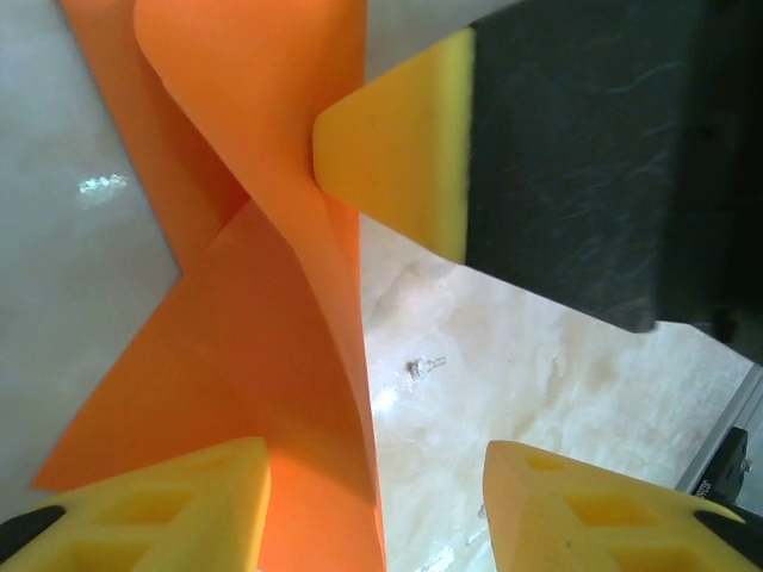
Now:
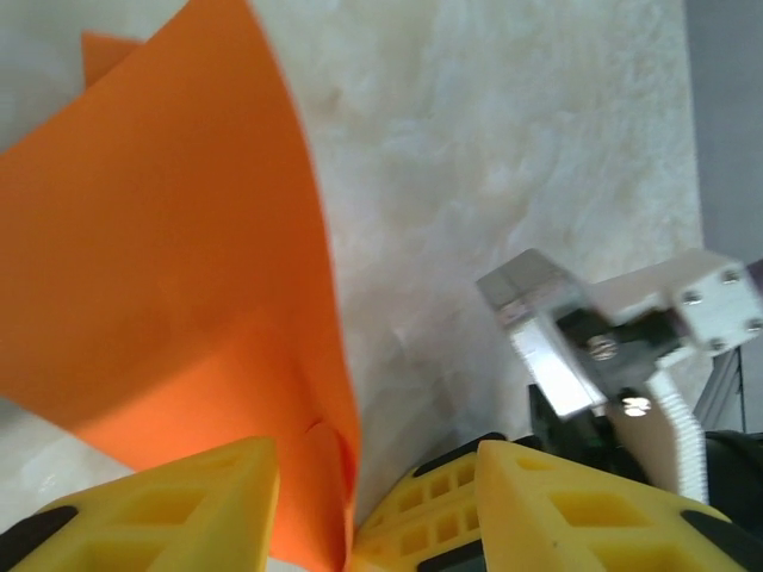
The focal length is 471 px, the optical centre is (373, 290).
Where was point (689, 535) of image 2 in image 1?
on the gripper
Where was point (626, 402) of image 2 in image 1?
moved
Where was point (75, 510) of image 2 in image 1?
on the gripper
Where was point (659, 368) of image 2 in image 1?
moved
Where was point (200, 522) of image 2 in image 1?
on the gripper
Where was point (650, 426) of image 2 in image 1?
out of view
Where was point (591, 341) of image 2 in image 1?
out of view
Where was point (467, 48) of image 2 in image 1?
out of view
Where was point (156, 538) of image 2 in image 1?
on the gripper
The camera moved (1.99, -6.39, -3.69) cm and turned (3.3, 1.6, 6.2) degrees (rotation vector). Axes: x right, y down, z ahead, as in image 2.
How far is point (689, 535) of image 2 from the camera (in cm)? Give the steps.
Same point in image 1: it moves with the camera, so can't triangulate
Depth by eye ≈ 5.8 cm
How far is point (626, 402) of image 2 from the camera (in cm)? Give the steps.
Same point in image 1: it moved, so can't triangulate
Depth by eye ≈ 11.1 cm
